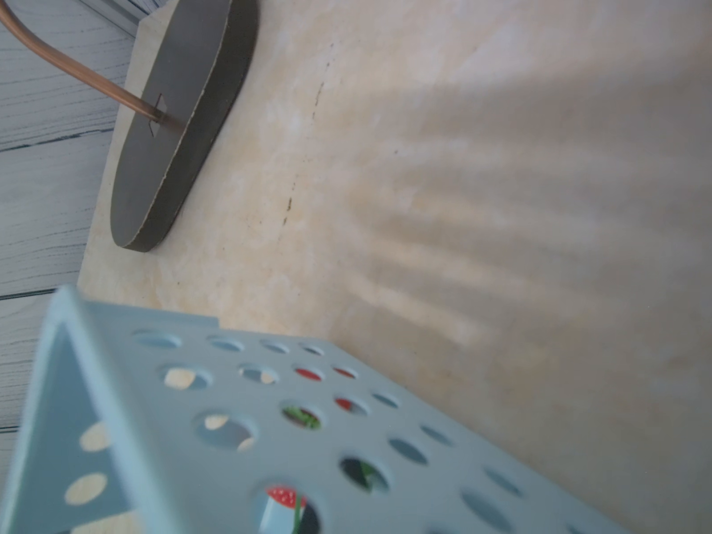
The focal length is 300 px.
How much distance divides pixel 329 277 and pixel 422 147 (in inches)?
2.24

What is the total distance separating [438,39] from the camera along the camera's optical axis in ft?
0.356

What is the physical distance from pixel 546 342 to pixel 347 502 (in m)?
0.061

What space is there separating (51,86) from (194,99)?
33.9 cm

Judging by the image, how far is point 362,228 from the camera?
11.7 cm

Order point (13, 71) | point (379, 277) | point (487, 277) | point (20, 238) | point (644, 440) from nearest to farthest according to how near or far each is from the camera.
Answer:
point (644, 440)
point (487, 277)
point (379, 277)
point (13, 71)
point (20, 238)

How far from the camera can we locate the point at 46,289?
1.312 feet

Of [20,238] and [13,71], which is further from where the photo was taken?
[20,238]

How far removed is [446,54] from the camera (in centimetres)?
10.6

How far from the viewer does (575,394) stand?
0.072m

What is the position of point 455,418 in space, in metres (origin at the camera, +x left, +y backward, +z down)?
(-0.028, -0.087, 0.041)

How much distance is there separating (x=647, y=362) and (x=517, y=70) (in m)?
0.077

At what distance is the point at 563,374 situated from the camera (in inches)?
2.91

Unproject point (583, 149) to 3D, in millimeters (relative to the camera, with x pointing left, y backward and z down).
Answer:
(-56, -79, -27)

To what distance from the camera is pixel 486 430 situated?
81 mm

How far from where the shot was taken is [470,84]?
99mm

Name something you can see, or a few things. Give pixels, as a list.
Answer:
- basket wall [204, 457]

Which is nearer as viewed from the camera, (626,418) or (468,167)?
(626,418)
